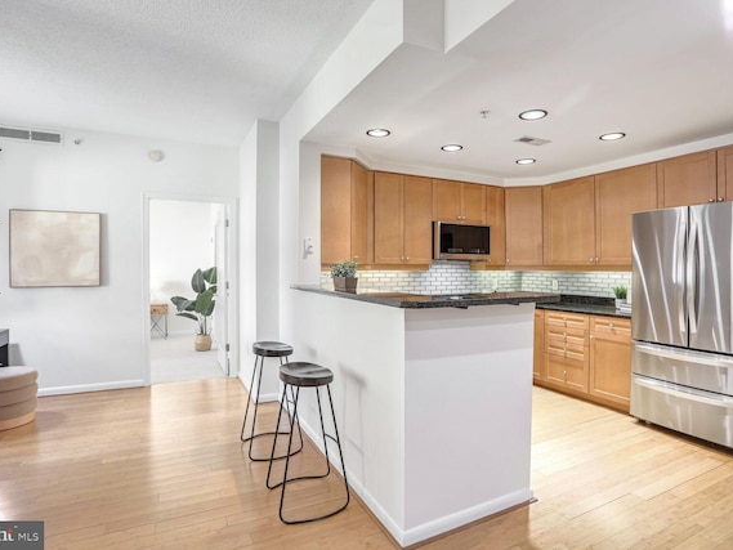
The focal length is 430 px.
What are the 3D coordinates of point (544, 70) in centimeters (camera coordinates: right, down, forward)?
(95, -109, 231)

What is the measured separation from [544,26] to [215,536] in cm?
276

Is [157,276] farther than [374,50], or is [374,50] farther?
[157,276]

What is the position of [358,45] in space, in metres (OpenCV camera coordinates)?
(-0.04, -1.29, 2.43)

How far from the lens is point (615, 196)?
4277 mm

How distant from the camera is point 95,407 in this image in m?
3.96

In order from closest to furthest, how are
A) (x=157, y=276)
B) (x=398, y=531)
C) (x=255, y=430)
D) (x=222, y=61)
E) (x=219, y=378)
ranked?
(x=398, y=531), (x=222, y=61), (x=255, y=430), (x=219, y=378), (x=157, y=276)

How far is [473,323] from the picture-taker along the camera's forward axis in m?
2.18

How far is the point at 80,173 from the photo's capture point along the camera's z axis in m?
4.36

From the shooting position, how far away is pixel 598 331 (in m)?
4.07

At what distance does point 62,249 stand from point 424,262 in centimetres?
367

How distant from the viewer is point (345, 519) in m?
2.22

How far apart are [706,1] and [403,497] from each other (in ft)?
8.02

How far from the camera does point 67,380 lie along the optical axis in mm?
4373

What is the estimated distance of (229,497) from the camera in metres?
2.42

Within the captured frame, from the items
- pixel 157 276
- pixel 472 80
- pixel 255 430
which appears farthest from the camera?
pixel 157 276

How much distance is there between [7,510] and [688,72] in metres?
4.36

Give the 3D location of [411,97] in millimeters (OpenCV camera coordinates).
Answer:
(275, -1082, 2632)

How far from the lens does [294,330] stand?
12.1 ft

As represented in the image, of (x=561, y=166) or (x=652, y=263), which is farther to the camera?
(x=561, y=166)

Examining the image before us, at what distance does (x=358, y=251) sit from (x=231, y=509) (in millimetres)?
2357

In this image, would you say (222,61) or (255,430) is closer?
(222,61)

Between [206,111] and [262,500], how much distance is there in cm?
317
